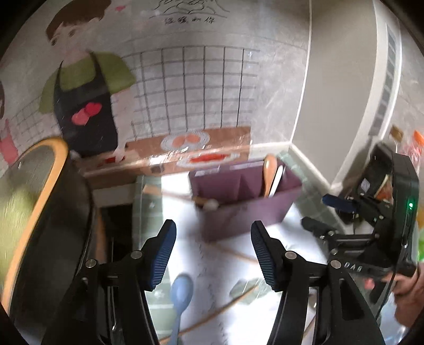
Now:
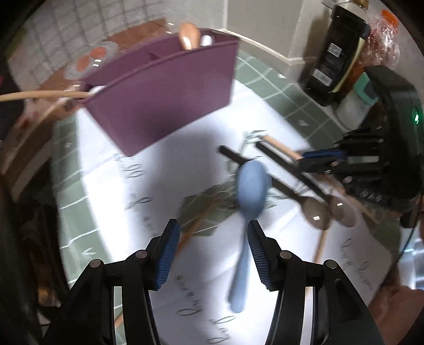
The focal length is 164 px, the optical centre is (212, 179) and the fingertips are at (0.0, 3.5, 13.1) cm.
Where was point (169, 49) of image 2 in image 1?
[254, 175]
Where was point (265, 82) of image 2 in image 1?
[309, 203]
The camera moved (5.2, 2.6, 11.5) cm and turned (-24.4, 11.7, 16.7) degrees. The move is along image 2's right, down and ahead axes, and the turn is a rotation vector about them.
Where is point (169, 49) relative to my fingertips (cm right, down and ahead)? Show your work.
Same point in image 1: (254, 175)
Lens distortion: too large to triangulate
Estimated depth ≈ 16.1 cm
Right of the camera ≈ -5.8 cm
Down from the camera ≈ -17.2 cm
From the fingertips = (right, down, depth) - fingertips = (-5.8, -17.2, 16.1) - (0.0, 3.5, 13.1) = (-5.8, -20.7, 3.0) cm
Between the fingers? no
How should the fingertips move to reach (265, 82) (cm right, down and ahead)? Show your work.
Same point in image 1: (309, 203)
Lens distortion: too large to triangulate
Estimated depth ≈ 25.0 cm
Right of the camera ≈ 9.6 cm
Down from the camera ≈ -17.7 cm
From the fingertips = (right, down, depth) - fingertips = (9.6, -17.7, 25.0) - (0.0, 3.5, 13.1) = (9.6, -21.2, 11.9) cm
Between the fingers? no
